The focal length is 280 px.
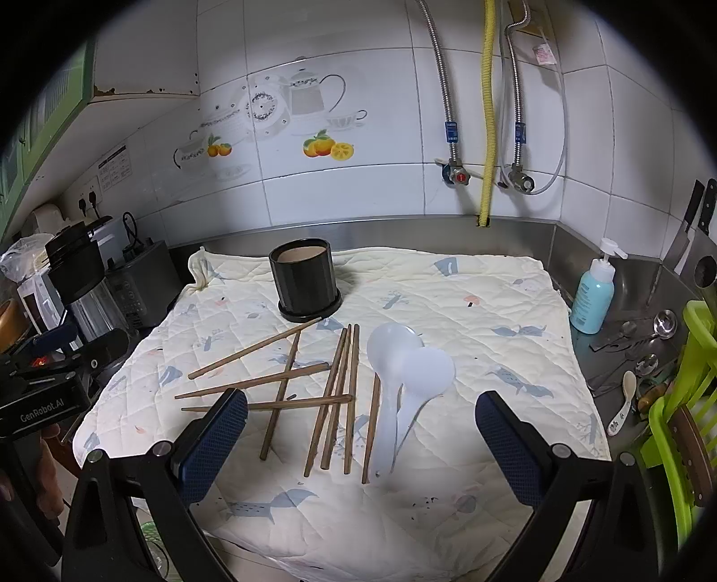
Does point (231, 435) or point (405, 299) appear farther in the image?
point (405, 299)

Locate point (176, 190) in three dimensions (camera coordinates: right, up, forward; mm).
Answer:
(-459, 296, 526)

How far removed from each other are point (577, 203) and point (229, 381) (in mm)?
715

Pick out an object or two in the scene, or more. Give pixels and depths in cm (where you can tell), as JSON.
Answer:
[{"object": "blue soap bottle", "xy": [593, 295], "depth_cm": 32.3}, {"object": "green rack", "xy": [662, 442]}, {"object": "quilted cream cloth", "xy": [492, 314], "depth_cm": 41.7}, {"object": "black cylindrical holder", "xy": [304, 283], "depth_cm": 41.9}]

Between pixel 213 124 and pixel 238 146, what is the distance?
0.09m

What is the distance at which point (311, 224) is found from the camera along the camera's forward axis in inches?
21.42

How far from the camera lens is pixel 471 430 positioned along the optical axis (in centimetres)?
25.8

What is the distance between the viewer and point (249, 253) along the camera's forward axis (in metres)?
0.59

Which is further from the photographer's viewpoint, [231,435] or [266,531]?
[266,531]

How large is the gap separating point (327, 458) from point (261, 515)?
9.4 centimetres

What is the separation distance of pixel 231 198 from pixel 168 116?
0.29m

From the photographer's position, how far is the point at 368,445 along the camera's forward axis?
0.26 metres

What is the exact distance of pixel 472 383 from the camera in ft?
1.01

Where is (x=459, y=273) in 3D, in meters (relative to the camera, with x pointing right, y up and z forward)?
(0.196, 0.070, 0.515)

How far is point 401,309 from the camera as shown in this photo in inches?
18.07

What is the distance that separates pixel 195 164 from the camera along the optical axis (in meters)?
0.49

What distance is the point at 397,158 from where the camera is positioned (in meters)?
0.47
